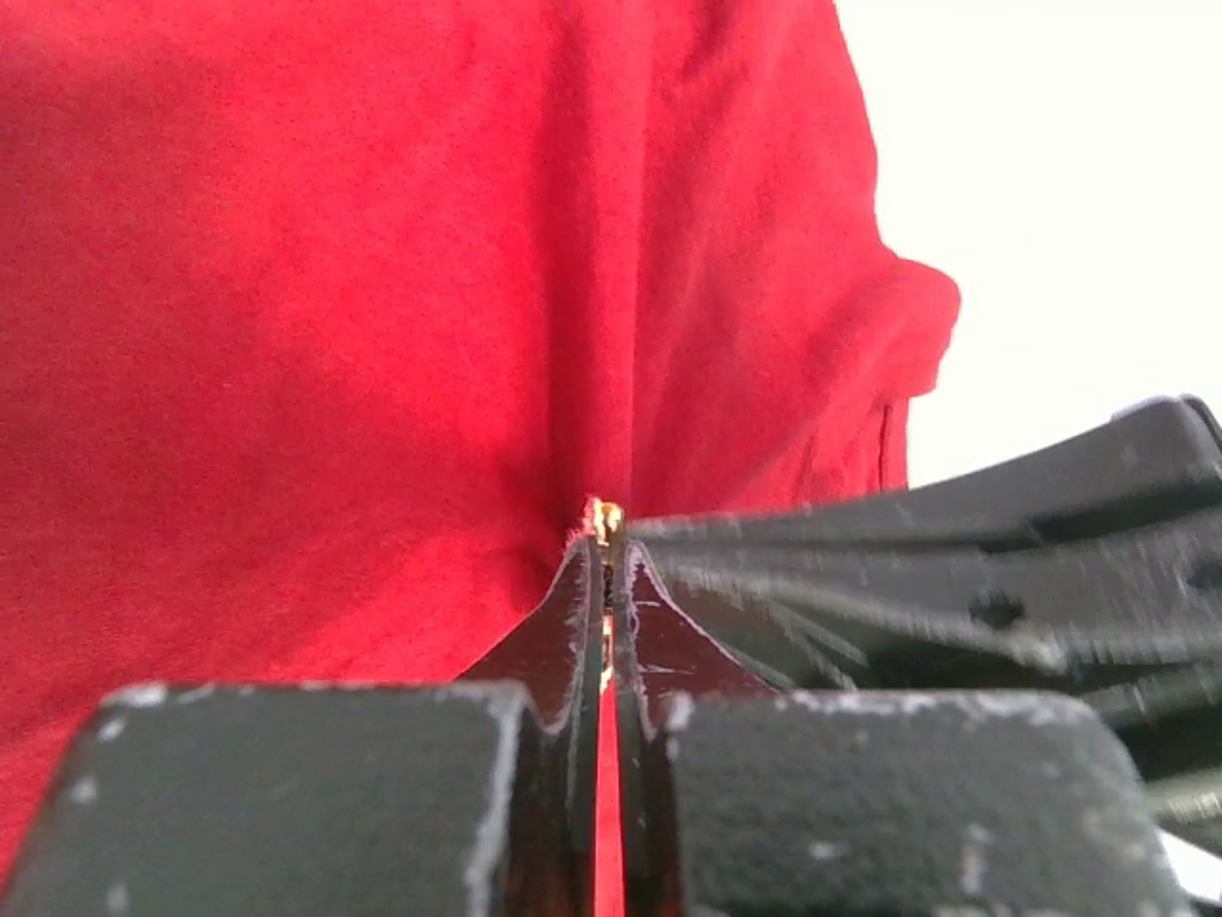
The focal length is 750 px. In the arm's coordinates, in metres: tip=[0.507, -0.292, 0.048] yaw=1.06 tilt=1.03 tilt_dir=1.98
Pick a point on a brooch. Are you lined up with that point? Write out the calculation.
Brooch: pixel (604, 516)
Going straight down, the gripper lands at: (524, 532)
Gap right in the image ≈ 0.012 m
Gap up in the image ≈ 0.003 m
Image right, in the arm's axes = (cos(yaw), sin(yaw)) = (cos(1.06), sin(1.06)) = (0.489, 0.872)
Image up, in the arm's axes = (-sin(yaw), cos(yaw)) = (-0.872, 0.489)
Move = gap right * image right + gap up * image up = 0.012 * (0.489, 0.872) + 0.003 * (-0.872, 0.489) = (0.003, 0.012) m
Target = tip + move = (0.507, -0.292) + (0.003, 0.012) = (0.510, -0.280) m
Length of the move = sqrt(0.003^2 + 0.012^2) = 0.012 m
Lined up (within 0.02 m)? 0.012 < 0.02, so yes
